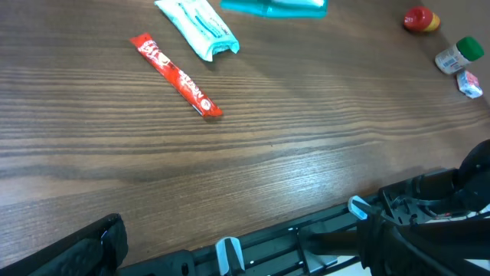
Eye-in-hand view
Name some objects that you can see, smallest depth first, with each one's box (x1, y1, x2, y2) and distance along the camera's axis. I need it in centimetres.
- red stick packet: [130, 33, 223, 117], 33.0 cm
- white teal tissue packet: [155, 0, 240, 61], 35.9 cm
- bottle with green cap: [435, 36, 485, 74], 62.7 cm
- red yellow bottle: [404, 6, 441, 32], 67.1 cm

